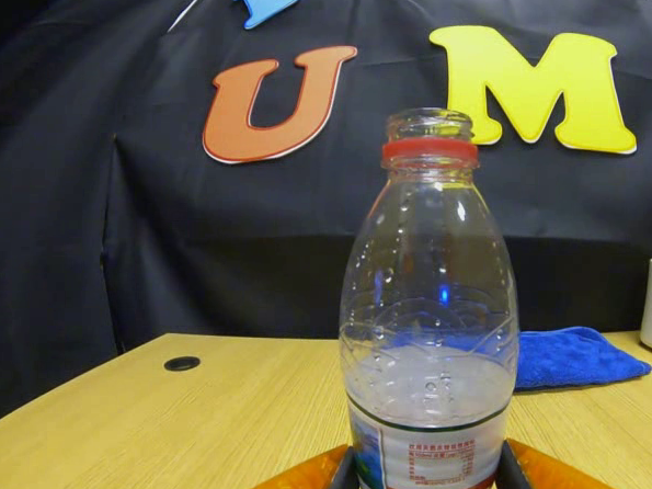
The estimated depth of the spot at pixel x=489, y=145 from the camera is 45.2 cm.
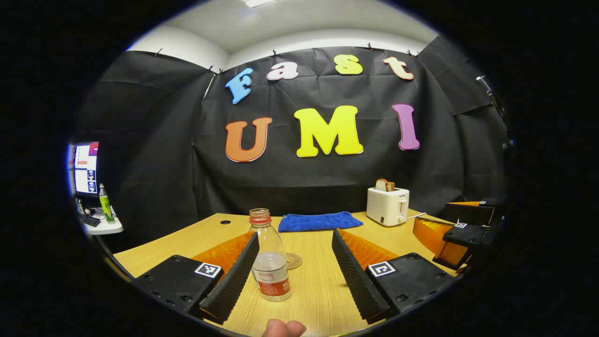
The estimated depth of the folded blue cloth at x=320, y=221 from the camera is 58.1 cm.
